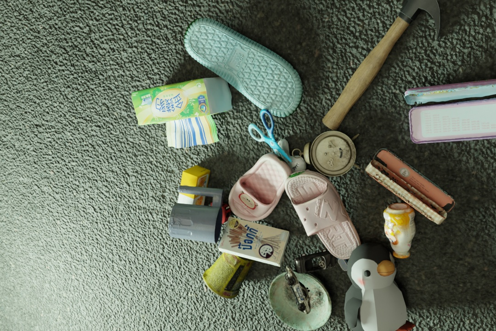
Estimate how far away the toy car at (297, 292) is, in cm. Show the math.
Endpoints: (288, 265), (308, 313)
Actual span ≈ 11.6 cm
Span in pixels = √((308 - 288)² + (313 - 265)²) = 52 px
Focal length ≈ 420 px
Depth = focal length × actual span / span in pixels = 420 × 11.6 / 52 = 93.7 cm
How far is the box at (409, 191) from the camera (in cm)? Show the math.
Endpoints: (372, 158), (447, 214)
Actual span ≈ 18.5 cm
Span in pixels = √((447 - 372)² + (214 - 158)²) = 94 px
Depth = focal length × actual span / span in pixels = 420 × 18.5 / 94 = 82.7 cm
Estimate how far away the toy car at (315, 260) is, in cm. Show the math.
Endpoints: (294, 267), (336, 258)
Actual span ≈ 9.6 cm
Span in pixels = √((336 - 294)² + (267 - 258)²) = 43 px
Depth = focal length × actual span / span in pixels = 420 × 9.6 / 43 = 93.8 cm
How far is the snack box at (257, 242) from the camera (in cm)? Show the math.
Endpoints: (222, 233), (285, 249)
Actual span ≈ 14.8 cm
Span in pixels = √((285 - 222)² + (249 - 233)²) = 65 px
Depth = focal length × actual span / span in pixels = 420 × 14.8 / 65 = 95.6 cm
